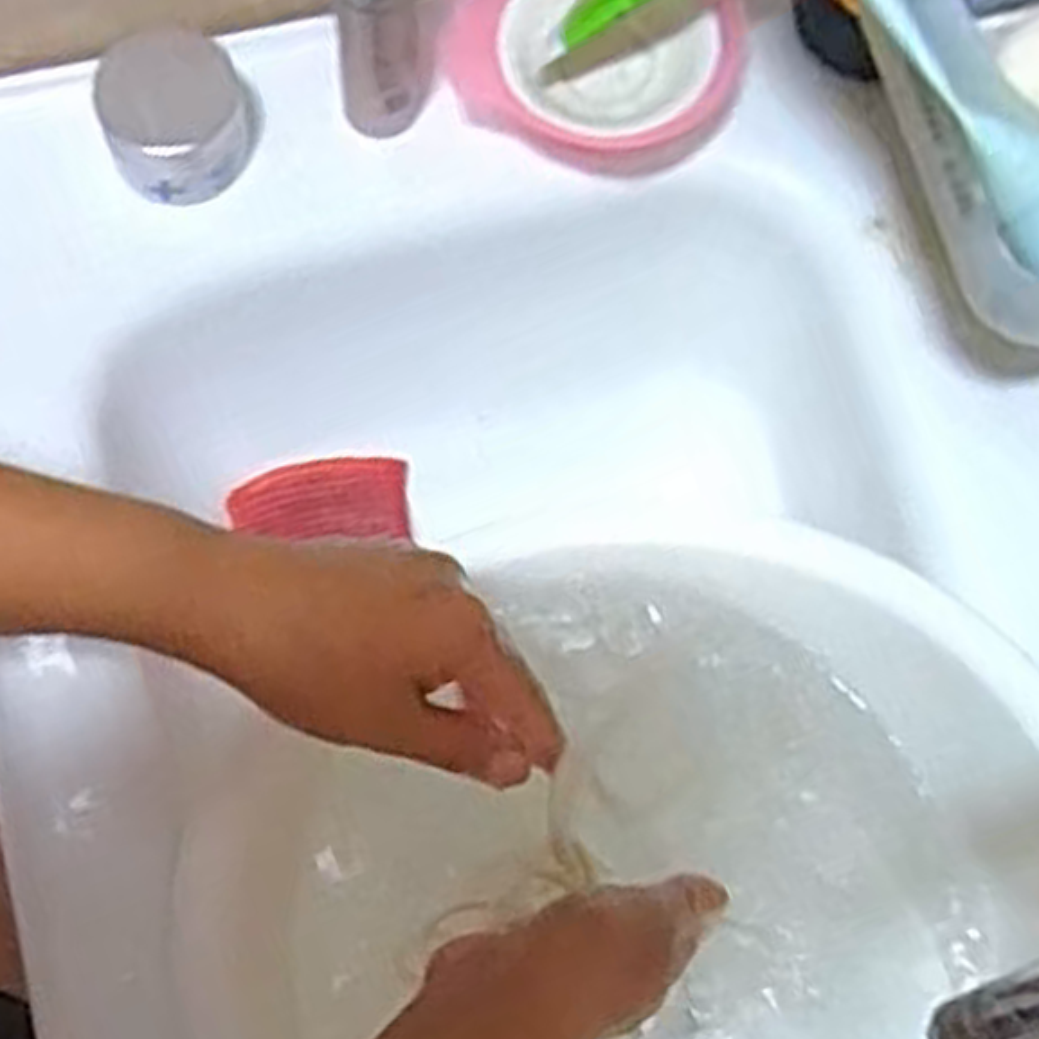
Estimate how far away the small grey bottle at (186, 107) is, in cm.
57.2
